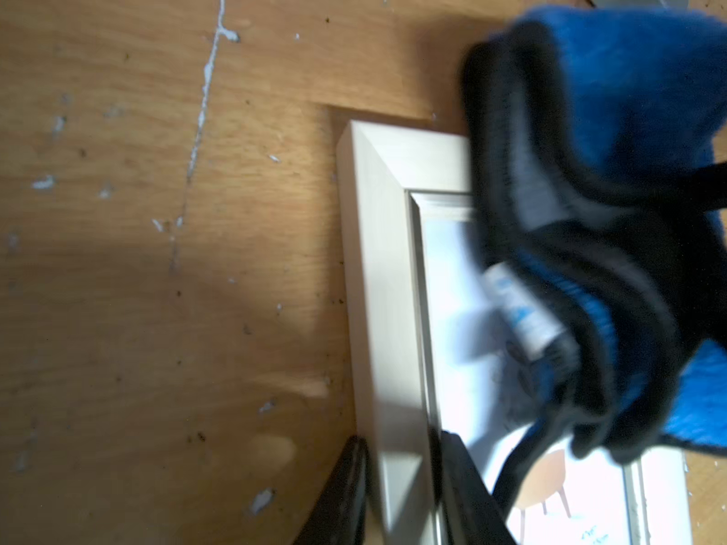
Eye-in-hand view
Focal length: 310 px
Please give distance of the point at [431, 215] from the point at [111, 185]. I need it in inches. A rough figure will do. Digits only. 3
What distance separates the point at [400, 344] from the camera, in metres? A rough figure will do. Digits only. 0.09
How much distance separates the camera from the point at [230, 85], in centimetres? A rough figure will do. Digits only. 9
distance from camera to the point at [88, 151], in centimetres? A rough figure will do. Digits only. 8
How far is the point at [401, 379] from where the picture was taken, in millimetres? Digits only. 84
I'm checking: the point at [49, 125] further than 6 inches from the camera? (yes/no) No
